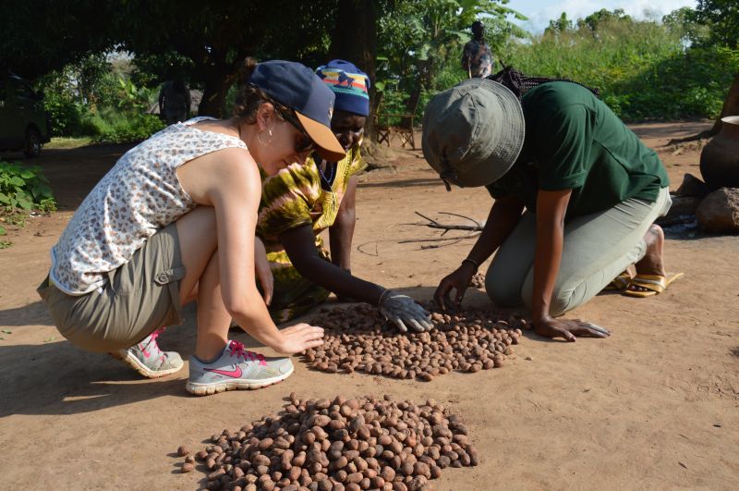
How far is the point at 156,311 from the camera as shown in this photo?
2.41m

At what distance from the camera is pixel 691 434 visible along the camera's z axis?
7.22 ft

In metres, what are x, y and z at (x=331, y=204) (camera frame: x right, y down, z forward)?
(-0.19, -0.21, 3.46)

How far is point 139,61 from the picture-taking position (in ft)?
64.3

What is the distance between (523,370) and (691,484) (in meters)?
0.88

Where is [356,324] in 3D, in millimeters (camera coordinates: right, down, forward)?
(-64, 374, 3246)

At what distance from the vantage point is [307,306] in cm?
354

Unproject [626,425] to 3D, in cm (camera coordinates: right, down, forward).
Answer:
(86, 60, 227)

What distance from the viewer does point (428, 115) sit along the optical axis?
2.72m

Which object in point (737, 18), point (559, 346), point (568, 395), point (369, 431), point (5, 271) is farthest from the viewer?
point (737, 18)

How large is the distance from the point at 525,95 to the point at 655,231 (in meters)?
1.20

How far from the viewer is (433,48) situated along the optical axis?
1778cm

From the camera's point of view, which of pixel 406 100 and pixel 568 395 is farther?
pixel 406 100

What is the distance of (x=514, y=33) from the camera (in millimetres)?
20406

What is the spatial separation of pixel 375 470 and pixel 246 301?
2.19ft

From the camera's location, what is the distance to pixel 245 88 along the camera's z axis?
2.27 meters

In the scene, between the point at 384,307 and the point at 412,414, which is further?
the point at 384,307

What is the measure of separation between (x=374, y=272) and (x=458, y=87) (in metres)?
1.80

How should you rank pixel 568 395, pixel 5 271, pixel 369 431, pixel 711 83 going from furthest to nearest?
1. pixel 711 83
2. pixel 5 271
3. pixel 568 395
4. pixel 369 431

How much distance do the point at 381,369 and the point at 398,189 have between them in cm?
588

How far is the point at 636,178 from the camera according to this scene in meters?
3.38

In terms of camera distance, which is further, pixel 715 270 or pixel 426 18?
pixel 426 18

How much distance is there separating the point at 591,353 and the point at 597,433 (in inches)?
28.0
